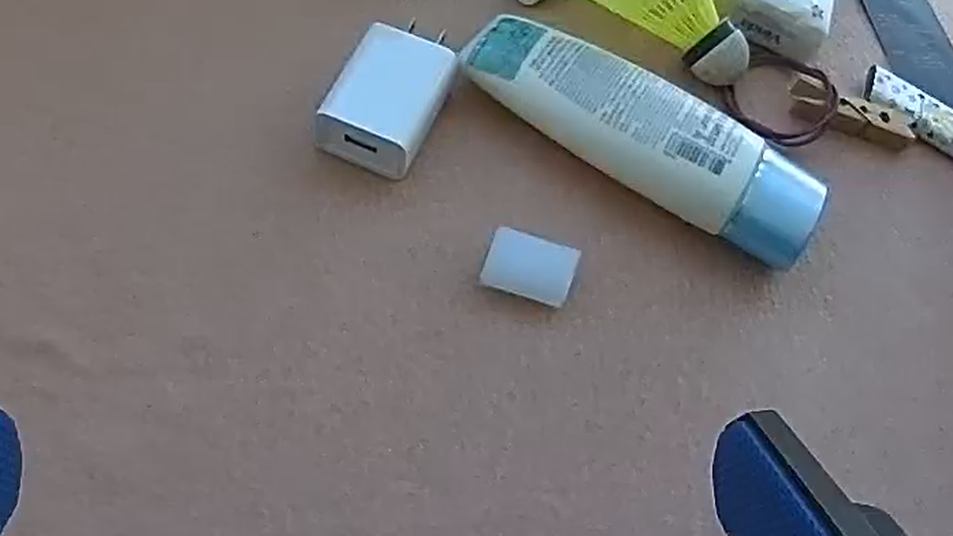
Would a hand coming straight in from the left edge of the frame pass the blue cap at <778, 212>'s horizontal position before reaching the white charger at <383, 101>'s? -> no
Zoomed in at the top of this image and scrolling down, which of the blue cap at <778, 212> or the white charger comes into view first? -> the white charger
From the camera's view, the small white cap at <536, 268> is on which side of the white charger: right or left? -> right
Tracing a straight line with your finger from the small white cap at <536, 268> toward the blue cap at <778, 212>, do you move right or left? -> right
